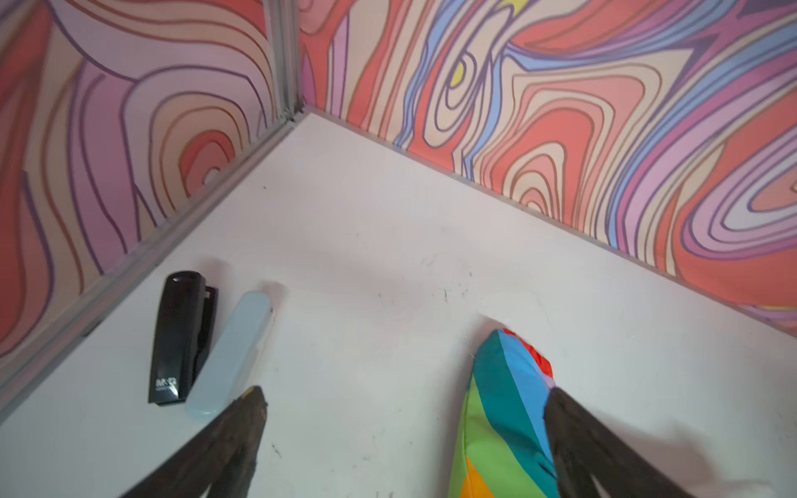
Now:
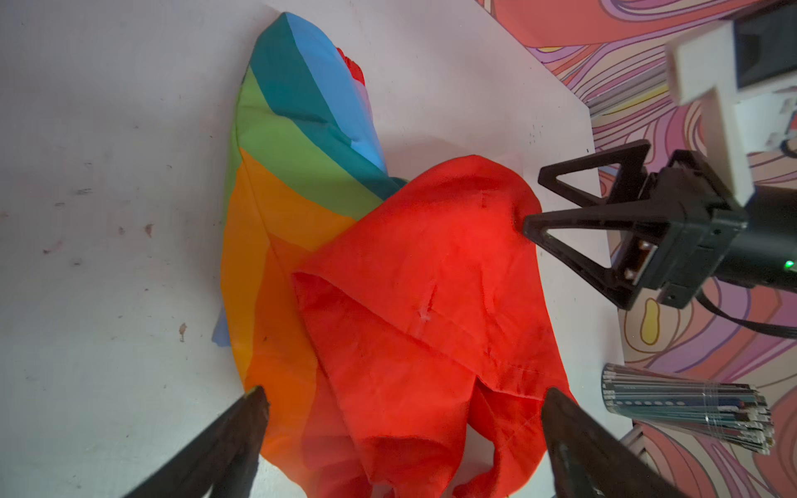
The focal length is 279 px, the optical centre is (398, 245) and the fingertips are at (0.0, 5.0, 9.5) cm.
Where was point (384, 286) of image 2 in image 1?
out of view
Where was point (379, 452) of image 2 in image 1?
out of view
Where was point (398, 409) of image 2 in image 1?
out of view
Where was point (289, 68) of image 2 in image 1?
[501, 383]
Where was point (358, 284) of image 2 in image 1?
out of view
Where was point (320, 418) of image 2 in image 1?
out of view
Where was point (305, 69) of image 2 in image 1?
[514, 385]
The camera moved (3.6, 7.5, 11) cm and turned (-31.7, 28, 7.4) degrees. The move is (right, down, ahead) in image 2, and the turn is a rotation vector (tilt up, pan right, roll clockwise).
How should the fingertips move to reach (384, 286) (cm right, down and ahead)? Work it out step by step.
Match in image 1: out of view, so can't triangulate
Depth ≈ 16.3 cm
Right of the camera = (x - centre x) · depth / focal length = (384 - 398) · 16.3 / 279 = -0.8 cm
Down from the camera = (y - centre y) · depth / focal length = (286 - 245) · 16.3 / 279 = 2.4 cm
From the fingertips = (right, down, depth) - fingertips = (-0.8, 2.4, 16.3) - (0.0, 5.0, 9.5) = (-0.8, -2.6, 6.8) cm
Between the fingers? no
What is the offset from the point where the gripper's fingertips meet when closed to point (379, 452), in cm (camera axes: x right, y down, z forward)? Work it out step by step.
Match in image 1: out of view, so can't triangulate
Depth ≈ 15.0 cm
Right of the camera ≈ -1.0 cm
Down from the camera ≈ 10.5 cm
From the fingertips = (right, down, depth) - fingertips = (-1.0, 10.5, 15.0) - (0.0, 5.0, 9.5) = (-1.0, 5.5, 5.5) cm
Between the fingers? no
